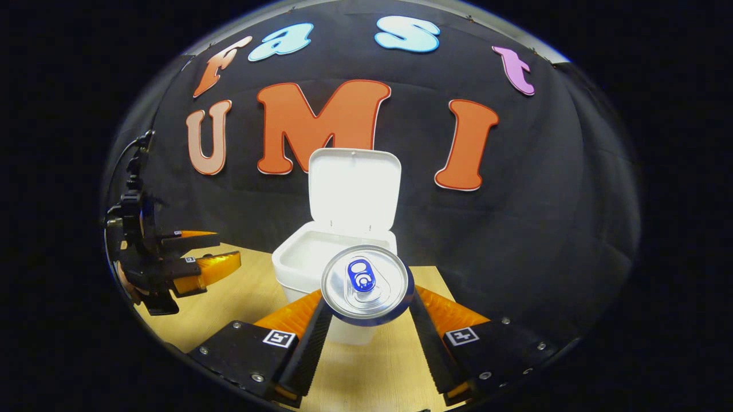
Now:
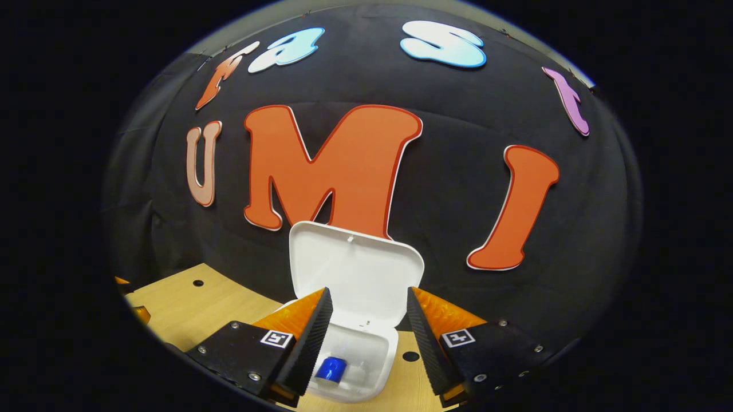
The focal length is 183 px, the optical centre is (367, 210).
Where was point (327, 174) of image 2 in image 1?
[328, 124]
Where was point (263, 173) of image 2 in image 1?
[276, 130]
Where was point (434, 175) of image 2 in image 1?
[401, 120]
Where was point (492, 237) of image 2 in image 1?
[450, 161]
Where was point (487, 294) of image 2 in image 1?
[459, 215]
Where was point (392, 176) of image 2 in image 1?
[373, 122]
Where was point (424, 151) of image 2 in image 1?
[392, 106]
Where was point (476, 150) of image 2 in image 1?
[428, 104]
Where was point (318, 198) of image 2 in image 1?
[322, 140]
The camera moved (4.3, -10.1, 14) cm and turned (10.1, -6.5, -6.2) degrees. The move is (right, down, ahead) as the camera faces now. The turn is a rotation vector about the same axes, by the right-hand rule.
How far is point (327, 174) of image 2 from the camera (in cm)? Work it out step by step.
Same point in image 1: (328, 124)
Lens distortion: too large to triangulate
Depth ≈ 30.7 cm
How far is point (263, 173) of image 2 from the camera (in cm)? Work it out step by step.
Same point in image 1: (276, 130)
Lens distortion: too large to triangulate
Depth ≈ 32.8 cm
